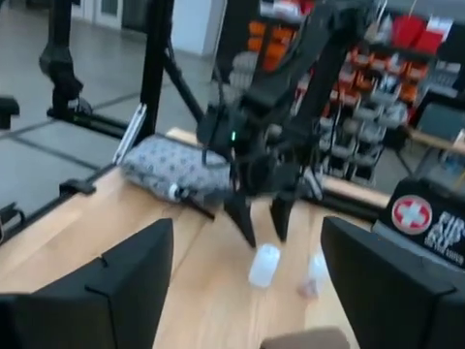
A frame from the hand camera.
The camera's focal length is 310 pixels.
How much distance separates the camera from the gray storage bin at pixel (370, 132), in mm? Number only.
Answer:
2067
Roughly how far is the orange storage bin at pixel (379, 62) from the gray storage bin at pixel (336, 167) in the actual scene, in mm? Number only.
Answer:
770
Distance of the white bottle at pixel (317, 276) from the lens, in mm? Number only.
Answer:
500
